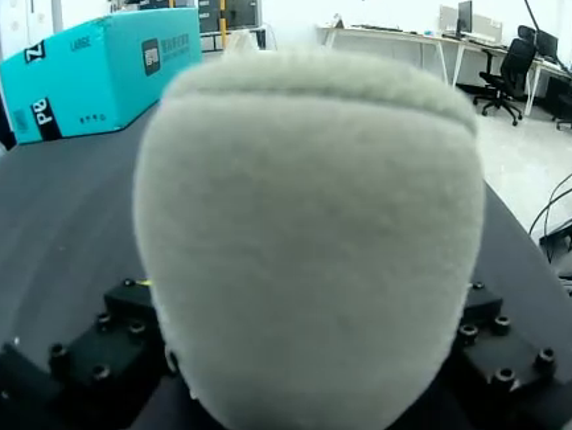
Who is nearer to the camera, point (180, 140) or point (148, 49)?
point (180, 140)
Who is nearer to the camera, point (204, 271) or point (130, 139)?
point (204, 271)
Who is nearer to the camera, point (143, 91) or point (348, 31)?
point (143, 91)
